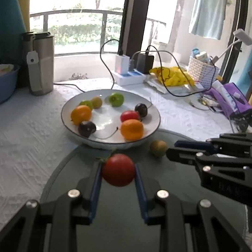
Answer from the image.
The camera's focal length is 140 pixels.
The real-world width of the red cherry tomato at (118, 169) is close to 0.027 m.
The depth of the red cherry tomato at (118, 169) is 0.106 m.
